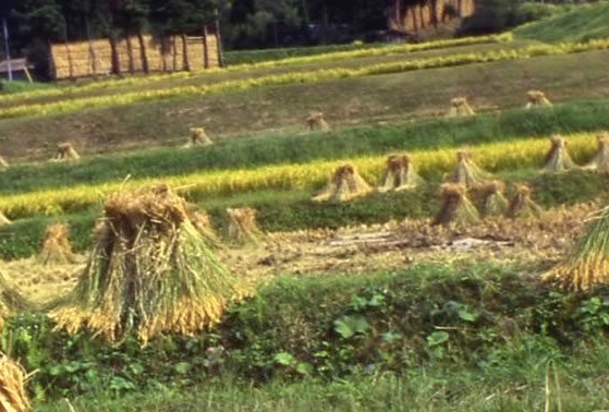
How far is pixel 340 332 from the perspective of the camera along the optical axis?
10.6 meters

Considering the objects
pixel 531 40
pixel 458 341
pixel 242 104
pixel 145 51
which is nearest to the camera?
pixel 458 341

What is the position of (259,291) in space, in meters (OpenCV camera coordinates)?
(-0.42, 0.79, 11.62)

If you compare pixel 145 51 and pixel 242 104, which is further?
pixel 145 51

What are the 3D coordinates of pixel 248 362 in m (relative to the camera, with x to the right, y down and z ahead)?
(-0.47, 1.32, 10.56)

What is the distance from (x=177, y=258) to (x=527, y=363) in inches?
141

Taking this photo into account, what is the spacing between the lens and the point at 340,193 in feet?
70.0

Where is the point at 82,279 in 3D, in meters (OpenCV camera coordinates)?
(-2.11, 0.70, 11.78)

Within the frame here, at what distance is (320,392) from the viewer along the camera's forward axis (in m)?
8.56

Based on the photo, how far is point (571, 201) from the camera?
20093mm

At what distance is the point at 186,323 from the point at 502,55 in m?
34.9

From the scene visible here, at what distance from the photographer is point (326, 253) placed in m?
16.9

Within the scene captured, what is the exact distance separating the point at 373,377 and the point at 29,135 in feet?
94.0

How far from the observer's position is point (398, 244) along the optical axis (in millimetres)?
16951

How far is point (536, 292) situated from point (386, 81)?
28179mm

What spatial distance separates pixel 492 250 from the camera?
15295 mm

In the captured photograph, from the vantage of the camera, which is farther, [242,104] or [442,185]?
[242,104]

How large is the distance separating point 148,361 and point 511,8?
6562 centimetres

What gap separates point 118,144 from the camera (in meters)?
35.7

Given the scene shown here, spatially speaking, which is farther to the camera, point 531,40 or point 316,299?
point 531,40

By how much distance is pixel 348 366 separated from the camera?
33.8 feet

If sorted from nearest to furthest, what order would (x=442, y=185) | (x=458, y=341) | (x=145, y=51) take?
1. (x=458, y=341)
2. (x=442, y=185)
3. (x=145, y=51)

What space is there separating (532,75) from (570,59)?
1720mm
